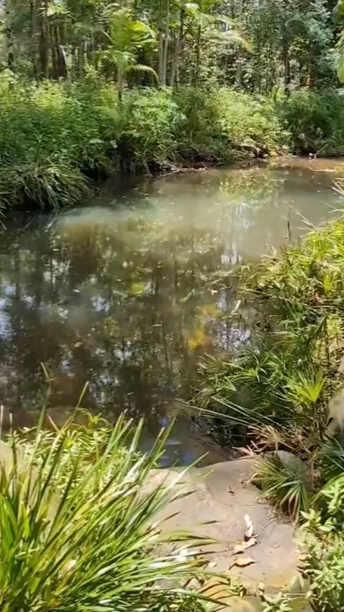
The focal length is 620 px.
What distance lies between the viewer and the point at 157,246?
291 inches

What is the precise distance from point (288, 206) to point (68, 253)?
356cm

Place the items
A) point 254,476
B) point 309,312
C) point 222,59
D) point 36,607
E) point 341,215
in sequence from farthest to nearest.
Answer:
point 222,59
point 341,215
point 309,312
point 254,476
point 36,607

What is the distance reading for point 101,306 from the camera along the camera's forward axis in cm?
578

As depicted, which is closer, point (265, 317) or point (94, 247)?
point (265, 317)

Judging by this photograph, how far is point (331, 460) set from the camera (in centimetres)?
288

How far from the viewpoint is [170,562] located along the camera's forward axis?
86.5 inches

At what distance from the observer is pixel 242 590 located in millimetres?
2266

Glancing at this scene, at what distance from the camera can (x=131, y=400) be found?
4254mm

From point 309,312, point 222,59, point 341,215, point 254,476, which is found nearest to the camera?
point 254,476

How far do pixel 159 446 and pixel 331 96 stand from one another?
13760mm

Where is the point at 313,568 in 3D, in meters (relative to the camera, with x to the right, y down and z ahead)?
(0.52, 0.93, 2.38)

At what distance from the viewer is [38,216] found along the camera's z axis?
8.67 m

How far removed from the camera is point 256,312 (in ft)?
17.0

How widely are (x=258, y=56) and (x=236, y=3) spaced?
1610 millimetres

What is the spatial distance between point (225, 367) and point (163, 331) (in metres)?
1.13

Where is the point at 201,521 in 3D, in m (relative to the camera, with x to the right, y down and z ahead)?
(0.13, 0.87, 2.74)

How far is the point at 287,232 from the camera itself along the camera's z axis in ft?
24.3

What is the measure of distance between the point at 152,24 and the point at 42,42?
2.97 meters

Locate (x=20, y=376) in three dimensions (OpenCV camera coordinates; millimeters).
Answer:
(-1068, 468, 4657)

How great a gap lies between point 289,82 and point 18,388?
46.3 feet

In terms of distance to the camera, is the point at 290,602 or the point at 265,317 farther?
the point at 265,317
